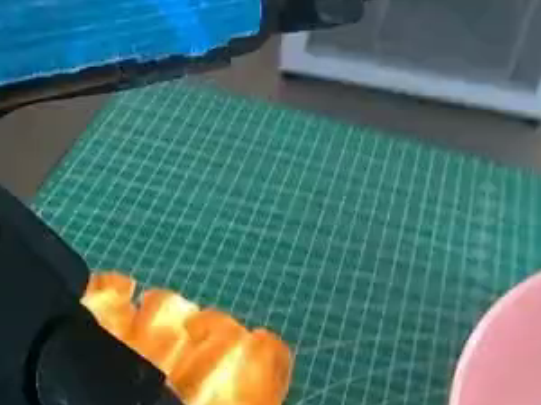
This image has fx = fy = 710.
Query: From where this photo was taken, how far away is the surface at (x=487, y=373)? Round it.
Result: Estimated at 27 cm.
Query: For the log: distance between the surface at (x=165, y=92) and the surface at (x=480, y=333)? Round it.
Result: About 31 cm apart.
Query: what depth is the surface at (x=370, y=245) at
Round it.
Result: I'd say 42 cm.
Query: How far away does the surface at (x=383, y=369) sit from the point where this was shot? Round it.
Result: 36 cm from the camera.
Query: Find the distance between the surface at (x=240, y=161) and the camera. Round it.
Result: The depth is 46 cm.
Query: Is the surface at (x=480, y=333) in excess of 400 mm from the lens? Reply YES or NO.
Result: NO
